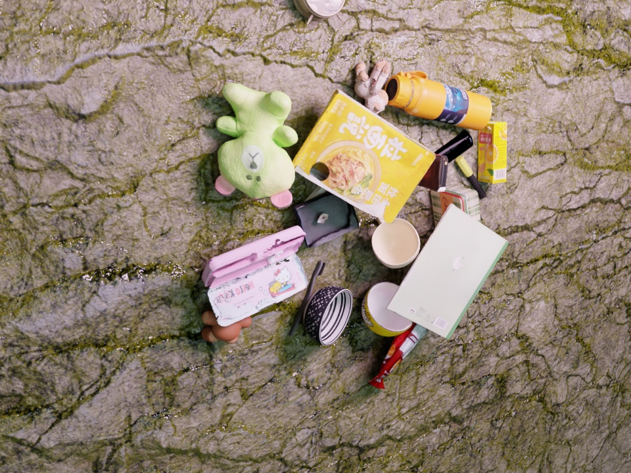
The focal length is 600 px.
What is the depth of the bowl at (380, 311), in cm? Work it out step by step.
Edge pixels: (376, 284), (396, 336)
Actual size ≈ 11.9 cm
Apparent size = √((396 − 376)² + (336 − 284)²) = 56 px
Distance from the camera = focal length × actual size / apparent size = 600 × 11.9 / 56 = 127.5 cm
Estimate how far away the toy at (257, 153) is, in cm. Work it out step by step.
Edge pixels: (278, 91), (279, 208)
Actual size ≈ 20.4 cm
Apparent size = √((279 − 278)² + (208 − 91)²) = 117 px
Distance from the camera = focal length × actual size / apparent size = 600 × 20.4 / 117 = 104.6 cm
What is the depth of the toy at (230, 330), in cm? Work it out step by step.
Edge pixels: (201, 316), (250, 324)
Actual size ≈ 9.3 cm
Apparent size = √((250 − 201)² + (324 − 316)²) = 50 px
Distance from the camera = focal length × actual size / apparent size = 600 × 9.3 / 50 = 111.6 cm
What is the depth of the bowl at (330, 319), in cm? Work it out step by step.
Edge pixels: (328, 286), (328, 345)
Actual size ≈ 12.0 cm
Apparent size = 345 − 286 = 59 px
Distance from the camera = focal length × actual size / apparent size = 600 × 12.0 / 59 = 122.0 cm
